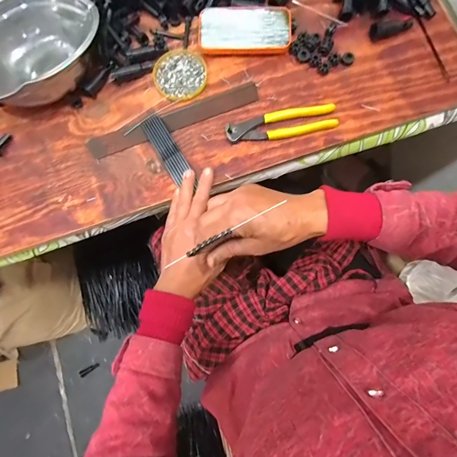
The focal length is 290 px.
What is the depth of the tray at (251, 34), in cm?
45.7
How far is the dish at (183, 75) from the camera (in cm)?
46.1
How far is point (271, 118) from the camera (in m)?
0.429
